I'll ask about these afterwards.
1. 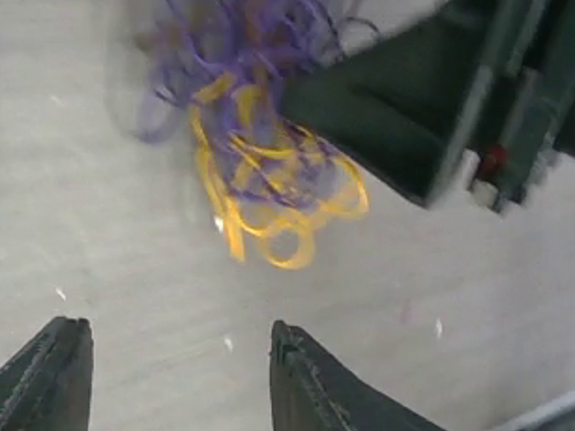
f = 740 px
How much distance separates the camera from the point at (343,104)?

0.279 meters

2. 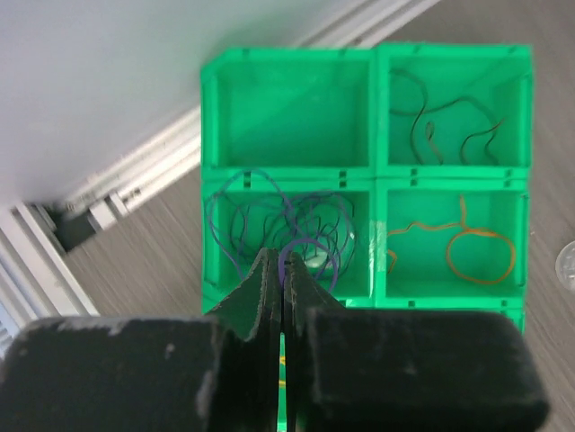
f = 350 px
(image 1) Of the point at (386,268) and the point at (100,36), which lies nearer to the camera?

the point at (100,36)

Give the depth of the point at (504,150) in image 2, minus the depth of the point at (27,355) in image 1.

0.262 meters

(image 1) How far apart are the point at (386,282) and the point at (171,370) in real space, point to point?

0.140 meters

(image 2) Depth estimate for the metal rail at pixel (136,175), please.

0.427 meters

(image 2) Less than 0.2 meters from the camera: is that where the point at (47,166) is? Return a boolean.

false

